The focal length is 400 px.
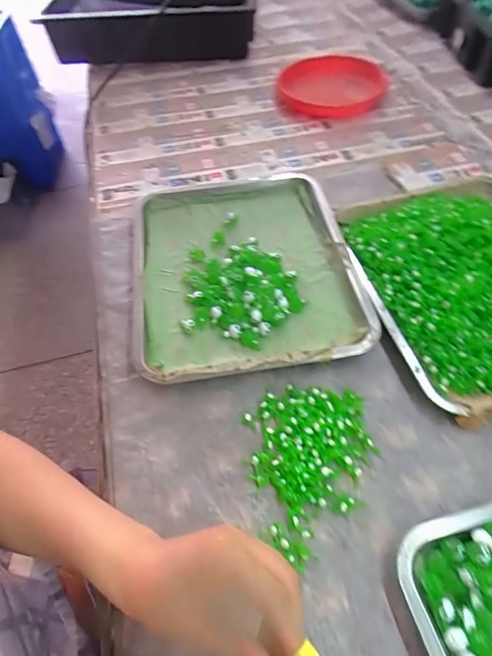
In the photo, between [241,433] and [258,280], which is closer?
[241,433]

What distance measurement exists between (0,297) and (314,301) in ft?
4.757

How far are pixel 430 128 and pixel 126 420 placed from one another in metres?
0.637

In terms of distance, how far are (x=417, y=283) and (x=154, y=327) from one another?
0.975 ft

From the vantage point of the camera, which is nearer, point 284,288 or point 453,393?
point 453,393

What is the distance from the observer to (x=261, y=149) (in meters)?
0.657

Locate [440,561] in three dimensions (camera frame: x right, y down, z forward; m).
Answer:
(0.151, 0.181, 0.310)

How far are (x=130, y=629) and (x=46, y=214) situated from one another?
1.748 meters

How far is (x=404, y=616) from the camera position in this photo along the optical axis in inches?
11.71

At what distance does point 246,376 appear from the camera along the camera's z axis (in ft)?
1.371

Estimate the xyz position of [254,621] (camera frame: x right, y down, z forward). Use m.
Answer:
(0.005, 0.159, 0.217)

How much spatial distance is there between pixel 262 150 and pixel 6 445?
1.805 ft

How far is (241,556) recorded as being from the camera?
0.237 meters

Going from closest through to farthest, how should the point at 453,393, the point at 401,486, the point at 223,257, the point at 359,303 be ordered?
the point at 401,486
the point at 453,393
the point at 359,303
the point at 223,257

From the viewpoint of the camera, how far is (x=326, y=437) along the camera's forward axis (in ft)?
1.213

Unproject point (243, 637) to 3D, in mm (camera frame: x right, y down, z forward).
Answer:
(-2, 167, 215)

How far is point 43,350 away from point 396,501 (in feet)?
4.161

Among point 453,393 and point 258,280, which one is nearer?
point 453,393

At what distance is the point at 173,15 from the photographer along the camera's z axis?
0.859m

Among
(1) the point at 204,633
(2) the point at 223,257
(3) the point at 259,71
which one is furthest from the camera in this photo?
(3) the point at 259,71

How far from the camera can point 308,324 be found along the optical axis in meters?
0.454

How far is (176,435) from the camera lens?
1.268 feet

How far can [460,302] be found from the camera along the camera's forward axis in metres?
0.406
